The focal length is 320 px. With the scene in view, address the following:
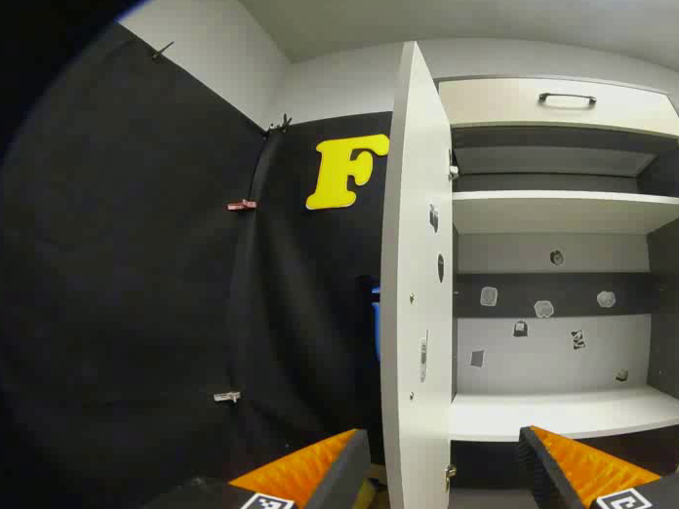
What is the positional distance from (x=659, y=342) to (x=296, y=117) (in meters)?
1.620

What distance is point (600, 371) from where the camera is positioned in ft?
1.592

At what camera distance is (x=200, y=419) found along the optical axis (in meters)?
0.773

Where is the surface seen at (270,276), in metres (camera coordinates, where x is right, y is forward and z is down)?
(-0.245, 1.078, 0.081)

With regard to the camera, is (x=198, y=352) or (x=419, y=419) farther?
(x=198, y=352)

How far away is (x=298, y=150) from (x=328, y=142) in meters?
0.131

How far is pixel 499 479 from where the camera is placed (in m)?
0.417

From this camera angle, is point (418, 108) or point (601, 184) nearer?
point (418, 108)

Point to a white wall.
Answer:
(206, 40)

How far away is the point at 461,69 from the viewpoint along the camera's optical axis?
1.086 m

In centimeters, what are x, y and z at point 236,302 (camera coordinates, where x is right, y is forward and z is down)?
(-36.8, 104.1, 17.5)

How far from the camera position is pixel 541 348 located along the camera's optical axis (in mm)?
577

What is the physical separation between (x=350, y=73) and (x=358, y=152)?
2.084ft

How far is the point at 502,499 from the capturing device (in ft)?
1.124

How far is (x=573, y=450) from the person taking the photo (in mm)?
76

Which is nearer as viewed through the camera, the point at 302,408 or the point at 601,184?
the point at 601,184

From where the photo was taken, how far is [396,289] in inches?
9.04

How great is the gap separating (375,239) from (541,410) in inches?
28.56
